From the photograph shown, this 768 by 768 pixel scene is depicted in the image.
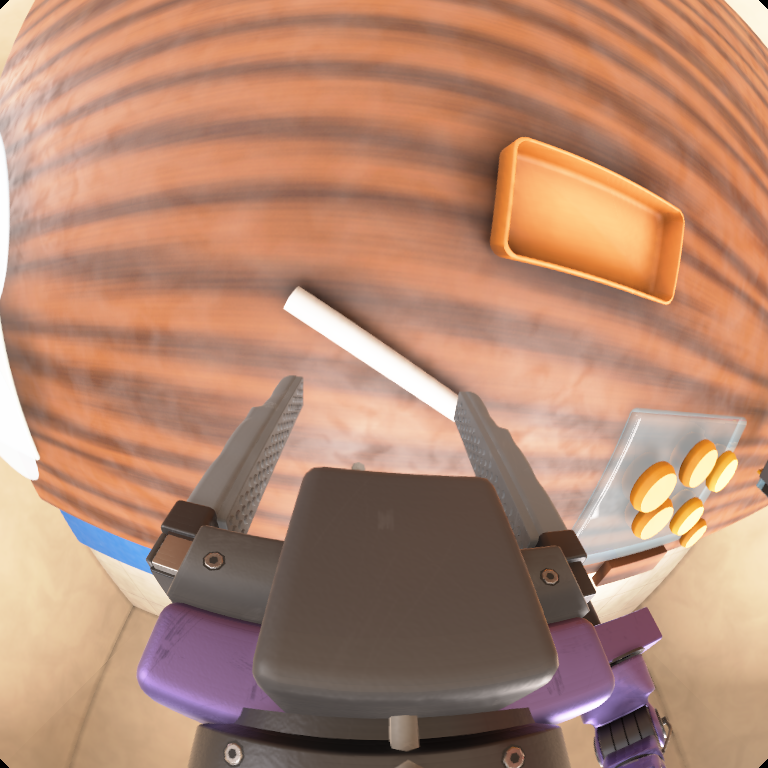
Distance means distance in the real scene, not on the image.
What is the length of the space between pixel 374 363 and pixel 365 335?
0.02m

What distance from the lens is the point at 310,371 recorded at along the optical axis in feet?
0.76

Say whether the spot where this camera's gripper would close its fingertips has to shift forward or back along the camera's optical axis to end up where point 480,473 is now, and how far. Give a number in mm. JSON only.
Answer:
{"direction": "back", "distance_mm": 48}

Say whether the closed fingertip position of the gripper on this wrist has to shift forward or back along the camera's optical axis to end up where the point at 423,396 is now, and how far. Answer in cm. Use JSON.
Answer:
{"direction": "forward", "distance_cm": 5.4}

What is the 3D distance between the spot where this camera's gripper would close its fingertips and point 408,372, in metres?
0.05

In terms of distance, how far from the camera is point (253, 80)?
0.14 meters

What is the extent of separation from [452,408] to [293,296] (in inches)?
5.21

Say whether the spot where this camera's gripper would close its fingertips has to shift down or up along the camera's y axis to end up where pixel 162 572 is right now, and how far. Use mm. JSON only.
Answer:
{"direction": "down", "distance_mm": 35}

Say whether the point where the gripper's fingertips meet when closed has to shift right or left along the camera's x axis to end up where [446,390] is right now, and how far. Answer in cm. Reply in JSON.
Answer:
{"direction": "right", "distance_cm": 4.6}

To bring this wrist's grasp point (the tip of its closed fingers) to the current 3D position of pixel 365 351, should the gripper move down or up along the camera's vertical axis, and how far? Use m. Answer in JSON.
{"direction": "up", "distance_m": 0.029}

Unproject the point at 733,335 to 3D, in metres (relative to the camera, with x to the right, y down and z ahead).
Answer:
(0.414, -0.057, 0.218)

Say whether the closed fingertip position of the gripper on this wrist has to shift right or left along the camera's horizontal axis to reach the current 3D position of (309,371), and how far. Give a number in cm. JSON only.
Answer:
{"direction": "left", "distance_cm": 5.3}

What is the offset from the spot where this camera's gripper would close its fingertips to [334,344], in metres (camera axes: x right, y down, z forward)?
(-0.033, -0.035, 0.056)

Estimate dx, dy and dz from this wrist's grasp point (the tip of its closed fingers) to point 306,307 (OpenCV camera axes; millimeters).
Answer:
(-47, -56, 28)

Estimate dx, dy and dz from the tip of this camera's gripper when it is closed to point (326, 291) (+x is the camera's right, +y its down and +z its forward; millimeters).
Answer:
(-37, -70, 41)

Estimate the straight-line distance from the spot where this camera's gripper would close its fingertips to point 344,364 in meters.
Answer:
0.07

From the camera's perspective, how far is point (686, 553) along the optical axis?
5.804ft

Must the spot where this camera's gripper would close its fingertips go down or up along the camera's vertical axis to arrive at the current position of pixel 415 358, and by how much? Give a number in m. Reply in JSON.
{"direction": "up", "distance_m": 0.026}

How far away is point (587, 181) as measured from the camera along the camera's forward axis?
0.555 ft
